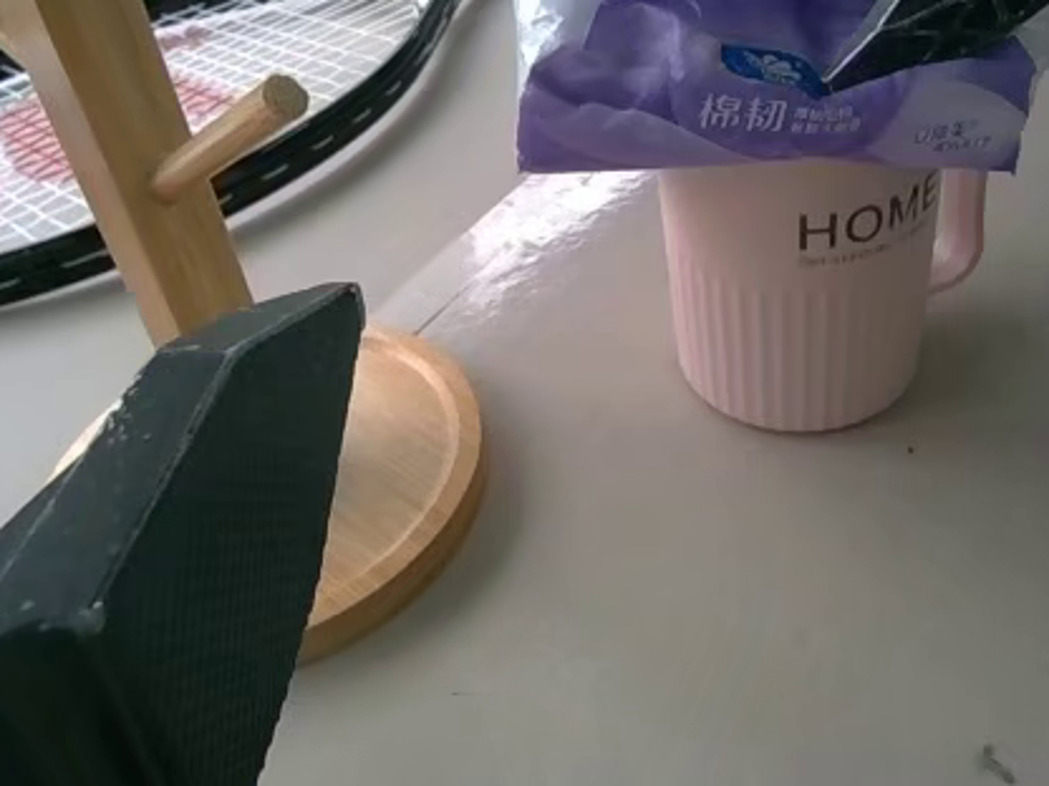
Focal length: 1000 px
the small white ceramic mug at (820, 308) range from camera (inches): 9.9
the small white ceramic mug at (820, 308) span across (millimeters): 69
